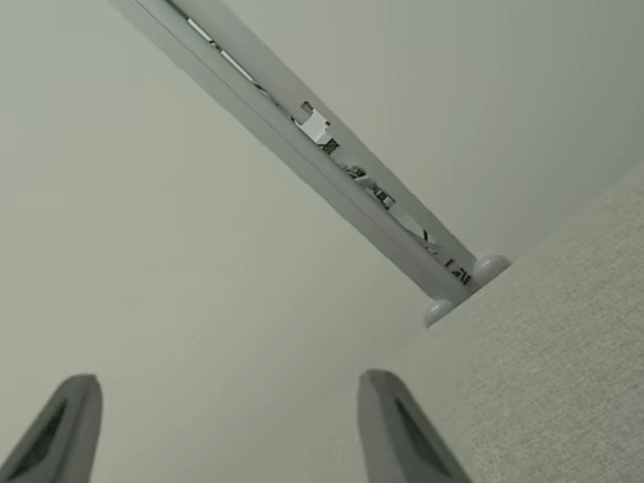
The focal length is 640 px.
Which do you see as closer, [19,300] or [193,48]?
[193,48]

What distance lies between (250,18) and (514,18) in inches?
9.48

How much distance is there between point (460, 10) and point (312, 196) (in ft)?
0.708

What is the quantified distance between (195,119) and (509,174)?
1.064ft

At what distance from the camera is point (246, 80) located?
0.657m

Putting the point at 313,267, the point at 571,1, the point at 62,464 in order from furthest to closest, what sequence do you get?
the point at 313,267 > the point at 571,1 > the point at 62,464

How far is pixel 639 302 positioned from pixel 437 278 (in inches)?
16.85

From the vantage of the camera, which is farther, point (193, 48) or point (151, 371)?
point (151, 371)

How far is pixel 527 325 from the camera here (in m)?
0.363

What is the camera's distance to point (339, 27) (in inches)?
25.21

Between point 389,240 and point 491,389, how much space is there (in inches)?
15.29

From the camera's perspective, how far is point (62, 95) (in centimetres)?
64.6

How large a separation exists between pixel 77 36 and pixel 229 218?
0.769 ft

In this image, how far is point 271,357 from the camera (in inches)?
29.94

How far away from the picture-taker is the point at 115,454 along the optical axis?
2.630 feet

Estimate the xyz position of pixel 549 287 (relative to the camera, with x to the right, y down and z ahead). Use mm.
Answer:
(125, 28, 377)

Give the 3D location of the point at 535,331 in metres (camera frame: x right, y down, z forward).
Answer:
(0.111, 0.049, 0.352)

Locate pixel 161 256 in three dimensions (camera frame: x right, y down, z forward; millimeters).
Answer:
(-182, 17, 709)

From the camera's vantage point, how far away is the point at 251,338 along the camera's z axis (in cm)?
74.9

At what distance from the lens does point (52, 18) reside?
62.1 centimetres

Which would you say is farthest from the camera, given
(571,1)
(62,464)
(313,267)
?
(313,267)

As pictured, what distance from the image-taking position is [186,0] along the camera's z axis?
62.9cm

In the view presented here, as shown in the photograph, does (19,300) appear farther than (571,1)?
Yes
